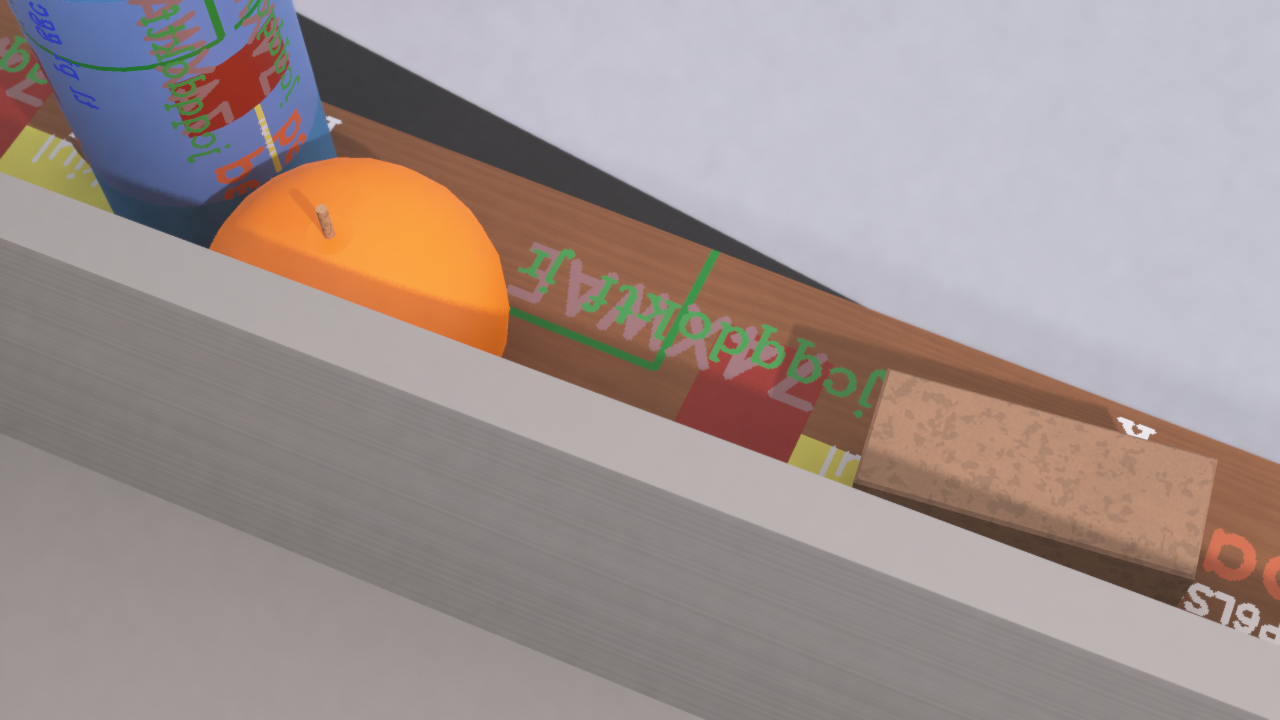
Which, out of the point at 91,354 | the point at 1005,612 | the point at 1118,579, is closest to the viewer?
the point at 1005,612

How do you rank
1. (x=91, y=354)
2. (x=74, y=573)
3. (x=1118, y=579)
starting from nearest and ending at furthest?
1. (x=91, y=354)
2. (x=1118, y=579)
3. (x=74, y=573)

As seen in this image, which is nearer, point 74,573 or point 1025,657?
point 1025,657

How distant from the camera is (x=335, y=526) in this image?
1.299 ft

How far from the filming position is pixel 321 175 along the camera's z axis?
40.6 cm

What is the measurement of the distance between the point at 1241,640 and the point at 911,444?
11.5cm

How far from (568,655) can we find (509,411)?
0.364 feet

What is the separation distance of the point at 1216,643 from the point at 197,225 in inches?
10.42

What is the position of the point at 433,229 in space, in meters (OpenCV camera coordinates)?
(-0.047, -0.029, 0.400)

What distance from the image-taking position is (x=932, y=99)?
1574 millimetres

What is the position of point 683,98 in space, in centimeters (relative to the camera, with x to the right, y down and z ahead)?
(3.9, -23.3, 158.0)

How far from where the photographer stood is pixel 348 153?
0.487 meters

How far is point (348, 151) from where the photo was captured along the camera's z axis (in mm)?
487

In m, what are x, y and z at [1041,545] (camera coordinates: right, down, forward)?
(0.088, 0.041, 0.388)

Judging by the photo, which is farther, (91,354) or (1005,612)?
(91,354)

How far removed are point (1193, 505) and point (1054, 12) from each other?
4.290 ft

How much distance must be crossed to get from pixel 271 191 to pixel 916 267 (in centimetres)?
113.0

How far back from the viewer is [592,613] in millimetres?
374

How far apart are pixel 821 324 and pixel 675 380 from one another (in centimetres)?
4.1

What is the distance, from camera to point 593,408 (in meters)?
0.312

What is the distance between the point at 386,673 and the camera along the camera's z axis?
16.18 inches

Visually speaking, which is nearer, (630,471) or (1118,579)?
(630,471)

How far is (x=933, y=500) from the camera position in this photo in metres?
0.388
